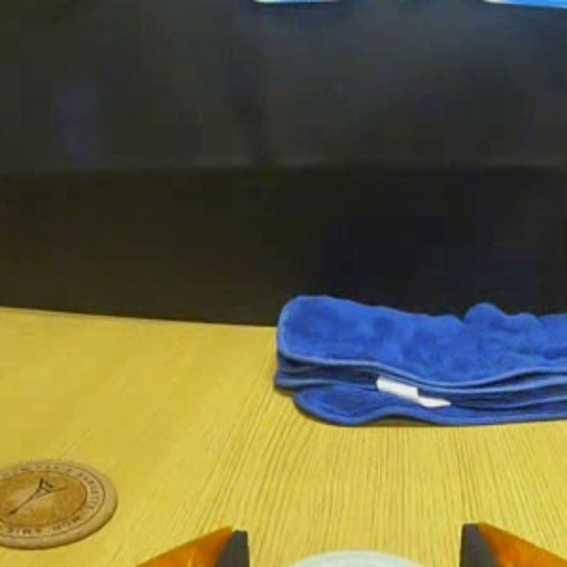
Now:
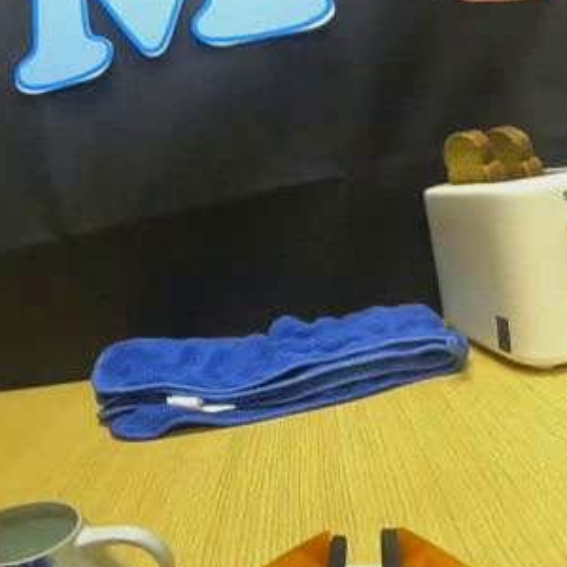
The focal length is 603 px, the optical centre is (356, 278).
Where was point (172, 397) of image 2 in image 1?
[383, 381]
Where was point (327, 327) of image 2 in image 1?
[532, 327]
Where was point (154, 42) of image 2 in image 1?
out of view
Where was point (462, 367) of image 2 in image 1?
out of view
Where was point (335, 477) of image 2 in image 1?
out of view
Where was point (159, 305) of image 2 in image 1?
[349, 263]
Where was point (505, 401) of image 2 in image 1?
out of view
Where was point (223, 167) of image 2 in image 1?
[461, 131]
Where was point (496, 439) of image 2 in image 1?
out of view
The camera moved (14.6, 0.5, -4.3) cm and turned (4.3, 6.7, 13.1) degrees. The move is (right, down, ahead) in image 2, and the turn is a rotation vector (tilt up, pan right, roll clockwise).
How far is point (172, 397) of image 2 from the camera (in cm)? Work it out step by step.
Match in image 1: (383, 381)
Lens distortion: too large to triangulate
Depth ≈ 49.2 cm
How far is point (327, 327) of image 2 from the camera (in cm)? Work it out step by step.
Match in image 1: (532, 327)
Lens distortion: too large to triangulate
Depth ≈ 61.2 cm
